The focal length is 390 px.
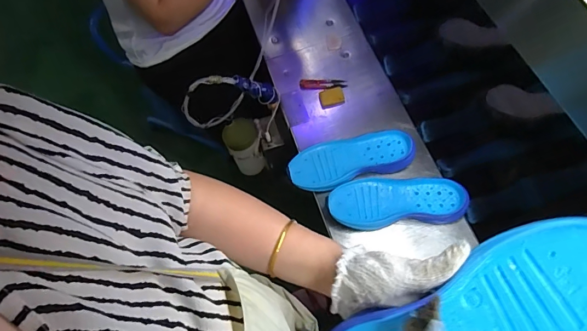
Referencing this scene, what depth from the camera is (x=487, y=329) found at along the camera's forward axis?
0.300 metres

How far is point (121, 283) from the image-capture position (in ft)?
0.726

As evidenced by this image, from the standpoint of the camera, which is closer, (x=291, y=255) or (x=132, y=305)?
(x=132, y=305)

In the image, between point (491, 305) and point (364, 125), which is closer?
point (491, 305)

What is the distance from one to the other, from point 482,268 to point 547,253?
4.6 centimetres

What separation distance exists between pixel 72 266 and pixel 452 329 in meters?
0.273

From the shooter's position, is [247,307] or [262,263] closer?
[247,307]

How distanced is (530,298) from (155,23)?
33.60 inches

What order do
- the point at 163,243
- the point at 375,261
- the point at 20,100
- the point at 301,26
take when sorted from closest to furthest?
the point at 20,100 → the point at 163,243 → the point at 375,261 → the point at 301,26

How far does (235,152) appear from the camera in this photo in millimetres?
899

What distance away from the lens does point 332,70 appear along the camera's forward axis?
88.2cm

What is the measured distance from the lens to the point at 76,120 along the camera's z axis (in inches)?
9.72

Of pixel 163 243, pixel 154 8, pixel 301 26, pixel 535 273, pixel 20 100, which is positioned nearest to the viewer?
pixel 20 100

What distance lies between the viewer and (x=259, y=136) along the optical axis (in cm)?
88.4

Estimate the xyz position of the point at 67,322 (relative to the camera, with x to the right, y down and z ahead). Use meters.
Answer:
(-0.107, 0.074, 0.183)

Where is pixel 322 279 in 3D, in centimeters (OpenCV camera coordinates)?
(2.9, 11.2, 37.8)

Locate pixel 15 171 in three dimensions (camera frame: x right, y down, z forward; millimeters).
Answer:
(-142, 3, 198)

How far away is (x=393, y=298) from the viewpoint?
327mm

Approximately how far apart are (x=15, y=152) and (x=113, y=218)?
6.6 cm

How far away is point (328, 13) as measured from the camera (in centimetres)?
98.6

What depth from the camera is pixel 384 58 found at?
3.058 ft

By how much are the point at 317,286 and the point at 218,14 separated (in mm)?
892

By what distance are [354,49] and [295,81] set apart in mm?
165
